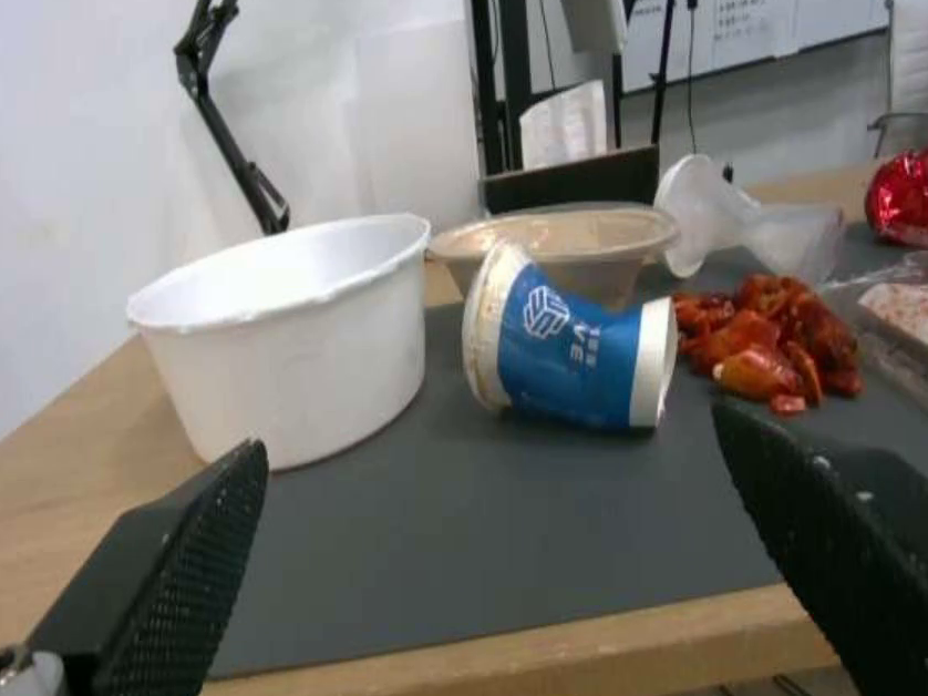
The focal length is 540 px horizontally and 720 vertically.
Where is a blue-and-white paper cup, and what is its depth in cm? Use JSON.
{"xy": [547, 351], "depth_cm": 31.6}
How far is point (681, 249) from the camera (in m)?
0.493
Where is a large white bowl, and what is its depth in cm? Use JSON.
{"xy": [285, 340], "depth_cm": 32.5}
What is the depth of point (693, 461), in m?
0.294
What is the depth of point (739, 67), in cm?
257.2
